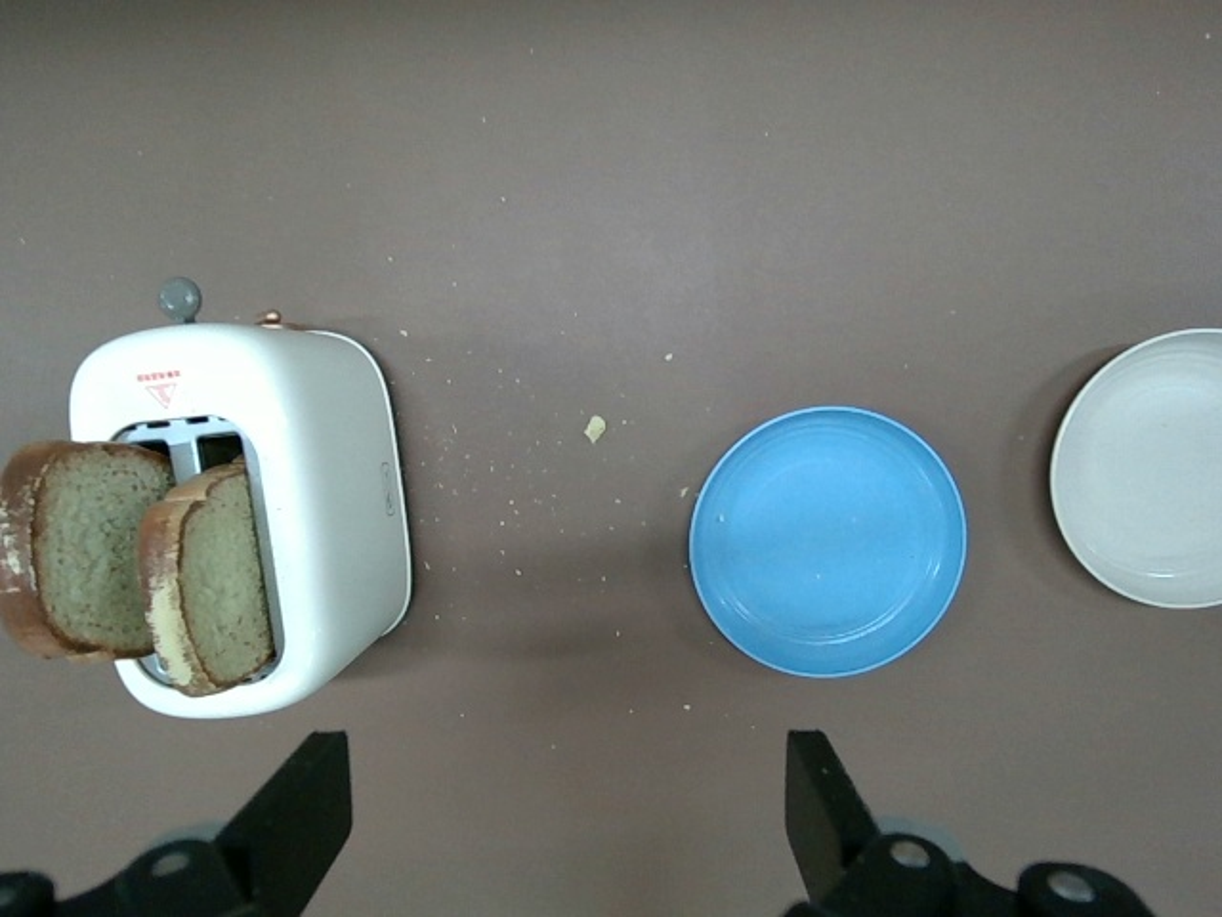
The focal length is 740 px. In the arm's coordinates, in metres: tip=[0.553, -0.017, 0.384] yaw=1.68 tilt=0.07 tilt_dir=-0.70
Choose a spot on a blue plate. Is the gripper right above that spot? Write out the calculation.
Blue plate: pixel (829, 526)
Going straight down, the gripper lands at: (630, 478)
Offset right in the image ≈ 0.148 m
Offset up in the image ≈ -0.037 m
Image right, in the arm's axes = (cos(yaw), sin(yaw)) = (cos(1.68), sin(1.68)) = (-0.109, 0.994)
Image up, in the arm's axes = (-sin(yaw), cos(yaw)) = (-0.994, -0.109)
Move = offset right × image right + offset up × image up = 0.148 × (-0.109, 0.994) + (-0.037) × (-0.994, -0.109) = (0.021, 0.151) m
Goal = tip + move = (0.553, -0.017) + (0.021, 0.151) = (0.574, 0.134) m
Length of the move = √(0.021² + 0.151²) = 0.152 m
Lined up (within 0.02 m)? 0.152 ≥ 0.02, so no
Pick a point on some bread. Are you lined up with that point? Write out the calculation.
Bread: pixel (73, 497)
Going straight down, the gripper lands at: (630, 478)
Offset right in the image ≈ -0.251 m
Offset up in the image ≈ 0.030 m, ignoring height (the point only appears below the landing spot because of the viewpoint)
Image right, in the arm's axes = (cos(yaw), sin(yaw)) = (cos(1.68), sin(1.68)) = (-0.109, 0.994)
Image up, in the arm's axes = (-sin(yaw), cos(yaw)) = (-0.994, -0.109)
Move = offset right × image right + offset up × image up = -0.251 × (-0.109, 0.994) + 0.030 × (-0.994, -0.109) = (-0.002, -0.253) m
Goal = tip + move = (0.553, -0.017) + (-0.002, -0.253) = (0.551, -0.270) m
Length of the move = √((-0.002)² + (-0.253)²) = 0.253 m
Lined up (within 0.02 m)? 0.253 ≥ 0.02, so no
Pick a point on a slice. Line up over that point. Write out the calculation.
Slice: pixel (201, 568)
Going straight down, the gripper lands at: (630, 478)
Offset right in the image ≈ -0.199 m
Offset up in the image ≈ -0.007 m
Image right, in the arm's axes = (cos(yaw), sin(yaw)) = (cos(1.68), sin(1.68)) = (-0.109, 0.994)
Image up, in the arm's axes = (-sin(yaw), cos(yaw)) = (-0.994, -0.109)
Move = offset right × image right + offset up × image up = -0.199 × (-0.109, 0.994) + (-0.007) × (-0.994, -0.109) = (0.029, -0.197) m
Goal = tip + move = (0.553, -0.017) + (0.029, -0.197) = (0.582, -0.214) m
Length of the move = √(0.029² + (-0.197)²) = 0.199 m
Already lined up (within 0.02 m)? 0.199 ≥ 0.02, so no
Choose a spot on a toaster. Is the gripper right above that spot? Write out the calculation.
Toaster: pixel (281, 396)
Going straight down, the gripper lands at: (630, 478)
Offset right in the image ≈ -0.183 m
Offset up in the image ≈ 0.072 m
Image right, in the arm's axes = (cos(yaw), sin(yaw)) = (cos(1.68), sin(1.68)) = (-0.109, 0.994)
Image up, in the arm's axes = (-sin(yaw), cos(yaw)) = (-0.994, -0.109)
Move = offset right × image right + offset up × image up = -0.183 × (-0.109, 0.994) + 0.072 × (-0.994, -0.109) = (-0.052, -0.190) m
Goal = tip + move = (0.553, -0.017) + (-0.052, -0.190) = (0.501, -0.207) m
Length of the move = √((-0.052)² + (-0.190)²) = 0.197 m
Lined up (within 0.02 m)? 0.197 ≥ 0.02, so no
